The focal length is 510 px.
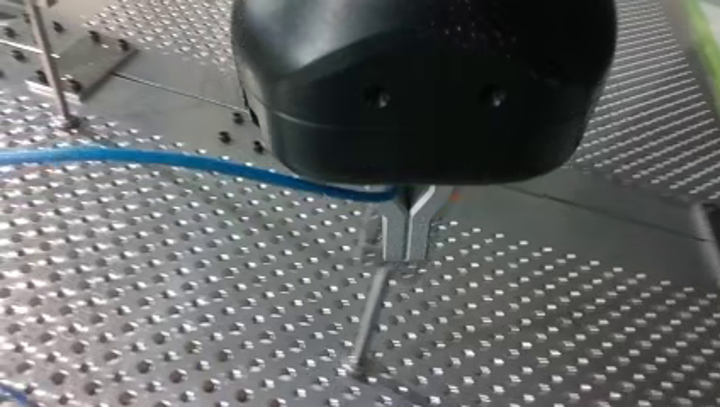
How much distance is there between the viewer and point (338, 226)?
0.41 metres

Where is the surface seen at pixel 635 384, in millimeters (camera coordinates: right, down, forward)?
(185, 113, 355)

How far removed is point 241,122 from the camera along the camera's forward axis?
475 millimetres

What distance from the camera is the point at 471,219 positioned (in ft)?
1.45

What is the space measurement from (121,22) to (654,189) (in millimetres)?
578

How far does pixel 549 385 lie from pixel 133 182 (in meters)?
0.34

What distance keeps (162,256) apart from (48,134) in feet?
0.53

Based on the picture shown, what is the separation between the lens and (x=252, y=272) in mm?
363

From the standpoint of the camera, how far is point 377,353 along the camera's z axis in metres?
0.34

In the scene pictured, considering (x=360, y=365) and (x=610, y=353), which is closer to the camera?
(x=360, y=365)

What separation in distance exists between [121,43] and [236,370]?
0.37 meters

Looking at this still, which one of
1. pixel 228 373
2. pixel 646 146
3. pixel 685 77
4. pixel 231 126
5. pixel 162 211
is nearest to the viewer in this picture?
pixel 228 373

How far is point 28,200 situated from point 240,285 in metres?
0.17

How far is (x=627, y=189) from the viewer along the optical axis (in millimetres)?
511

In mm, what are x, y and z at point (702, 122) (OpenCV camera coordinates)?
(410, -118, 630)

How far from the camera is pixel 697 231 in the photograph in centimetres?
48.5

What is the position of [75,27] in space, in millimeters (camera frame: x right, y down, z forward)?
(-297, -196, 529)

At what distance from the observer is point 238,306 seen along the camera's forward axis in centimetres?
34.3

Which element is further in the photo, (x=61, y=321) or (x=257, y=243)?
(x=257, y=243)

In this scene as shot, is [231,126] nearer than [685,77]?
Yes

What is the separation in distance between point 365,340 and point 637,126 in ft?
1.52

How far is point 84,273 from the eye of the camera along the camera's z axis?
0.34 meters

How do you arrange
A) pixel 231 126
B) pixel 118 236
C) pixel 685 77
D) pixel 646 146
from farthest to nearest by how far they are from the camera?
pixel 685 77
pixel 646 146
pixel 231 126
pixel 118 236
